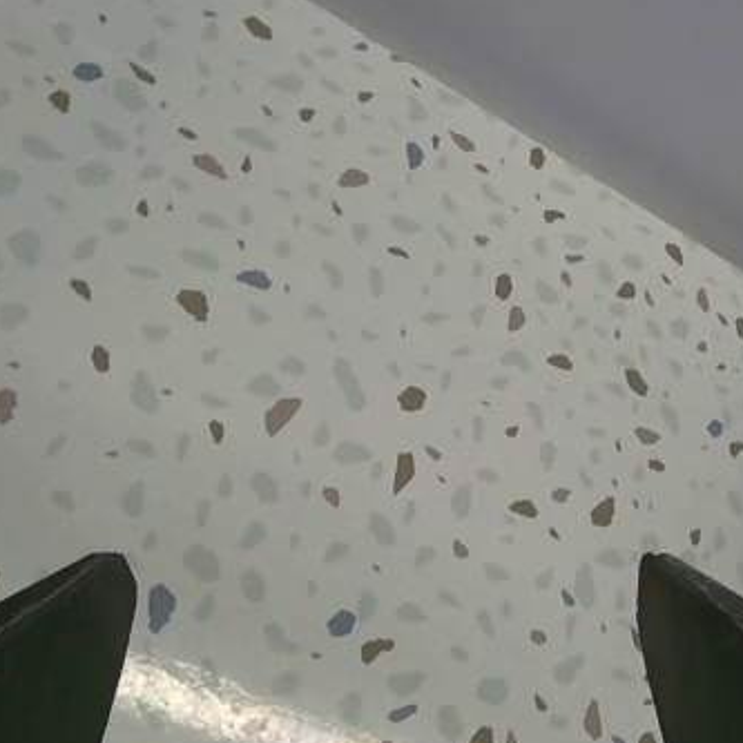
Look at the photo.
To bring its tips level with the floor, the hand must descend 0.276 m.
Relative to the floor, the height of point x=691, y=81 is 0.082 m.
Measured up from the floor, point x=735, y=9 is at 0.139 m.
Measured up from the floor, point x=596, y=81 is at 0.042 m.
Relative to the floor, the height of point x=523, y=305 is 0.000 m.
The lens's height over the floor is 0.410 m.
